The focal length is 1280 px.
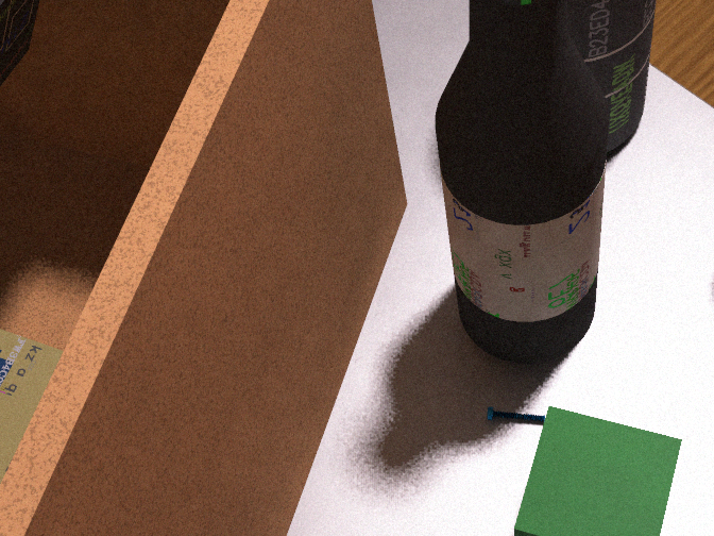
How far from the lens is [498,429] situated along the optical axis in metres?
0.540

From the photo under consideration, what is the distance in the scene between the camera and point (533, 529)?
18.33 inches

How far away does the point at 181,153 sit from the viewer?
357mm

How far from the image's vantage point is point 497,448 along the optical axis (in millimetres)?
535

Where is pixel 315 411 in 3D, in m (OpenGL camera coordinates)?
(-0.017, -0.059, -0.528)

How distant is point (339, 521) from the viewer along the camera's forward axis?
52.9 cm

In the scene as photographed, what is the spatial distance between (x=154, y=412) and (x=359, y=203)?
180mm

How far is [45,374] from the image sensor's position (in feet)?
1.795

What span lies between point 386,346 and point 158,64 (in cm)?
15.6

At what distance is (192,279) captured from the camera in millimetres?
372

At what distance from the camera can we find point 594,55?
52.7cm

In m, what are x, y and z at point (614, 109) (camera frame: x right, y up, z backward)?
(0.113, 0.070, -0.565)

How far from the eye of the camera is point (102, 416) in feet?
1.096

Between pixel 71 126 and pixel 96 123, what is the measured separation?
0.017m

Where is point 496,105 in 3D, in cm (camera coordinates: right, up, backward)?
(4.5, 5.2, -41.4)

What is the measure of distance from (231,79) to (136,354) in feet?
0.275

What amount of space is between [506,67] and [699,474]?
0.686ft
